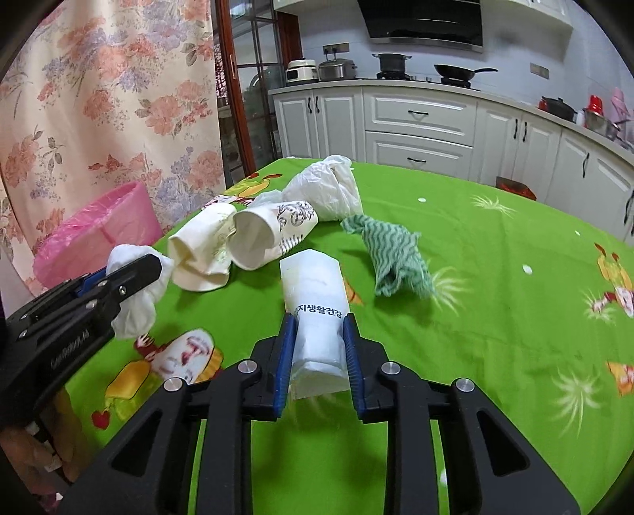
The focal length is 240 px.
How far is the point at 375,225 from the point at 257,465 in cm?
19.1

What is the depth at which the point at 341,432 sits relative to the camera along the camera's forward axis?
0.362 feet

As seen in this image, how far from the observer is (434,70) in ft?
4.147

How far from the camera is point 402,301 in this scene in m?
0.174

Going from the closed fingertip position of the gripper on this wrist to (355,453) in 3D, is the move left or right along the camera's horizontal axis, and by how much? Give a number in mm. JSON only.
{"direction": "right", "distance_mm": 18}

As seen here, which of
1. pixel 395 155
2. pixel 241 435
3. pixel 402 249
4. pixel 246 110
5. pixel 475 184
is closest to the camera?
pixel 241 435

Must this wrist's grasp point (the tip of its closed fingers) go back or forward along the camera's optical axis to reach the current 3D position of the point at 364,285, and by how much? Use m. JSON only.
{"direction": "forward", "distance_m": 0.063}

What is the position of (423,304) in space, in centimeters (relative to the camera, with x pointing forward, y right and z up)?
(16.8, 7.8, -3.2)

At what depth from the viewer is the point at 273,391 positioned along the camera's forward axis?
6.8cm

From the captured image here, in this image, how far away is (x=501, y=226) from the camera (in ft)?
0.758

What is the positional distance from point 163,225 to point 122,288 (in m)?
0.522

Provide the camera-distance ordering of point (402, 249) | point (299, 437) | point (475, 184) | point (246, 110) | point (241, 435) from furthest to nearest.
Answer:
point (246, 110) > point (475, 184) > point (402, 249) > point (299, 437) > point (241, 435)

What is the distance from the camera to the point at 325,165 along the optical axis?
0.235 metres

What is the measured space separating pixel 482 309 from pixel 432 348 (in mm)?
57

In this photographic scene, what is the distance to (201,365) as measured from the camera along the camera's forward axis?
0.151 m

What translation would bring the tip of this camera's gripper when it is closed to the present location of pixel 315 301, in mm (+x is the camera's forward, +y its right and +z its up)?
(-3, -3, 16)

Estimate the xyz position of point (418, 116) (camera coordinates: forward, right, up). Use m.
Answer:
(1.225, 0.617, 0.899)

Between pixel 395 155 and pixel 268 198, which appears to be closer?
pixel 268 198

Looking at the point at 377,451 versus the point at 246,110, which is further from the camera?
the point at 246,110

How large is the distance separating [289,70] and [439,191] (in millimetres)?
1946

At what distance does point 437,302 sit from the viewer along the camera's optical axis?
16.8 centimetres

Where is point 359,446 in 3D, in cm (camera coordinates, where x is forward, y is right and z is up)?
(10.3, 2.2, -9.9)

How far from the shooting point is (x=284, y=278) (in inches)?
5.96

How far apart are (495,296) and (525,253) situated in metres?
0.092

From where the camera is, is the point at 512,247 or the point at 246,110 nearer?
the point at 512,247

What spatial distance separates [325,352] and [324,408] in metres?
0.050

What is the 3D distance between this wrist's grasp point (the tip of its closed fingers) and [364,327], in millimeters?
46
